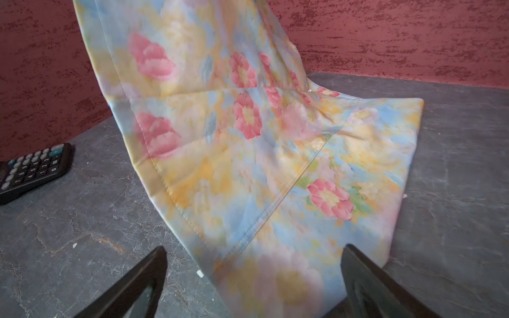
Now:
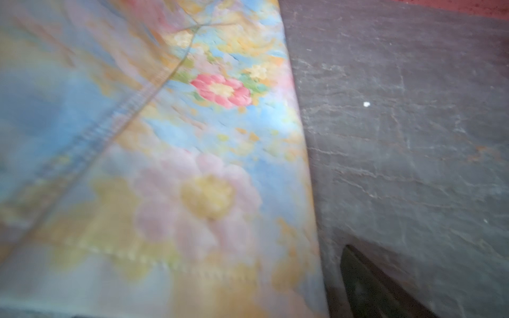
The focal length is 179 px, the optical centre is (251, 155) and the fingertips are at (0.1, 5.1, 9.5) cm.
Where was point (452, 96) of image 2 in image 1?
[506, 196]
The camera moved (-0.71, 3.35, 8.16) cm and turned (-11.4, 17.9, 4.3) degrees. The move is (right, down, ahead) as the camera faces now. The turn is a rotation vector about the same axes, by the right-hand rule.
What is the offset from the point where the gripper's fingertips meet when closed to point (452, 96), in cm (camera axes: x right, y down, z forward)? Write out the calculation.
Same point in image 1: (506, 196)
Lens distortion: small
Without the rotation = (506, 196) rotated by (11.4, -17.9, -4.3) degrees = (385, 141)
Shift in x = 385 - 452 = -67 px
Pixels from centre = 385 - 251 = 134 px
Depth = (focal length * move right - pixels from centre * move ahead) / shift = (179 * (-0.71) - 134 * 8.16) / (-67) = (-127.09 - 1093.44) / (-67) = -1220.53 / (-67) = 18.2 cm
Right of the camera: about 20.6 cm
Down from the camera: about -5.6 cm
Offset = (right, down, depth) - fingertips = (20.6, -5.6, 18.2) - (0.1, 5.1, 9.5) = (20.5, -10.7, 8.7) cm
Between the fingers? no
